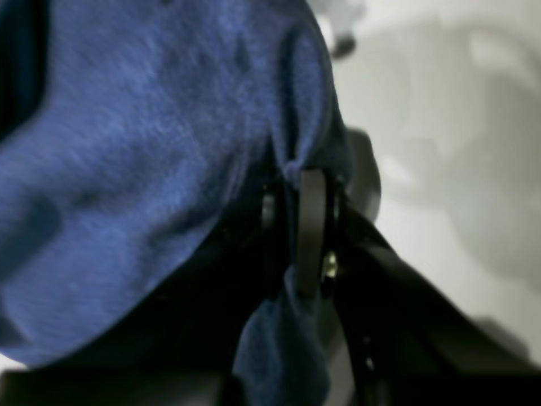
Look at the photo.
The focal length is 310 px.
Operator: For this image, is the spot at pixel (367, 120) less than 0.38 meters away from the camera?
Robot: yes
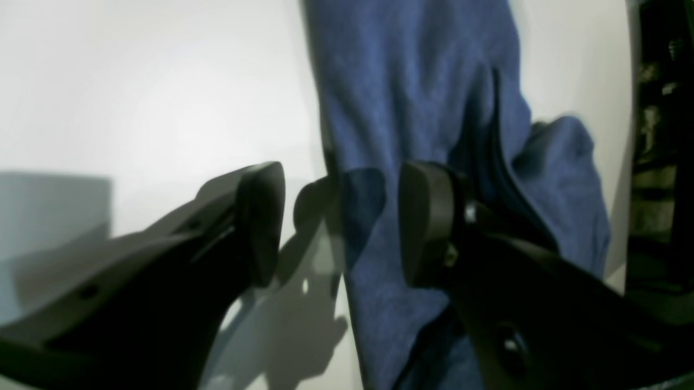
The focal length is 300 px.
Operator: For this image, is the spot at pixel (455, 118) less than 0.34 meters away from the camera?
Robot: yes
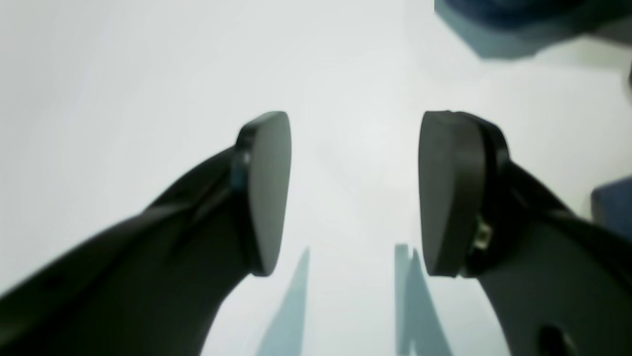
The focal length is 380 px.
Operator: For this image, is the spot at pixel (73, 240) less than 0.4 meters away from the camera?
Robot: yes
